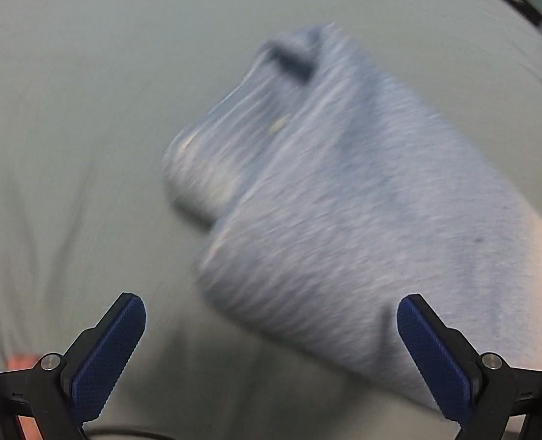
(1) I'd like the distance from the camera to the spot at pixel (x=179, y=229).
Solution: 19.0 centimetres, roughly.
(2) Determine whether the spot at pixel (x=137, y=23) is located at a distance greater than 15 centimetres from the camera.
Solution: Yes.
(3) i need the depth for the spot at pixel (x=202, y=403)
Solution: The depth is 16.3 centimetres.
(4) So how far away from us is the spot at pixel (x=217, y=332) in this picture?
Solution: It's about 17.8 centimetres away.
(5) Hey, which is nearer the camera, the spot at pixel (x=175, y=213) or the spot at pixel (x=407, y=63)?
Solution: The nearer one is the spot at pixel (x=175, y=213).
